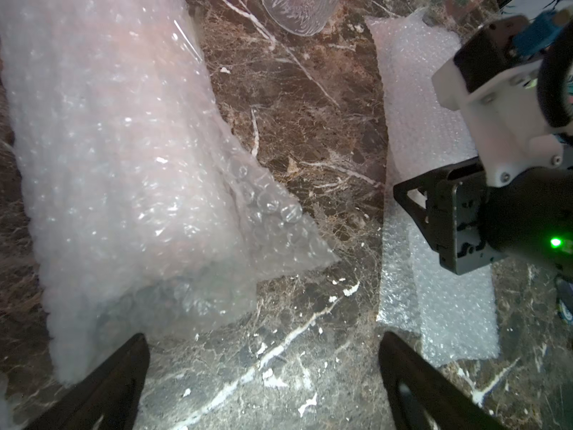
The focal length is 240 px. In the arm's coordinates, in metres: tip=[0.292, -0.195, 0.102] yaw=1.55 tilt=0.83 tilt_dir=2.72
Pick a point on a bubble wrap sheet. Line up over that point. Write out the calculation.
Bubble wrap sheet: at (437, 303)
Spot straight below the gripper: (214, 317)
Gap right in the picture ~ 0.241 m
Gap up in the picture ~ 0.001 m
Picture right, in the arm's axes = (cos(yaw), sin(yaw)) = (cos(1.55), sin(1.55)) = (0.021, 1.000)
Picture up, in the arm's axes = (-sin(yaw), cos(yaw)) = (-1.000, 0.021)
Move = gap right * picture right + gap up * picture up = 0.241 * (0.021, 1.000) + 0.001 * (-1.000, 0.021) = (0.004, 0.241) m
Target = tip + move = (0.292, -0.195) + (0.004, 0.241) = (0.296, 0.046) m
Distance to move = sqrt(0.004**2 + 0.241**2) = 0.241 m
Lined up to begin with (within 0.02 m)? 0.241 >= 0.02, so no
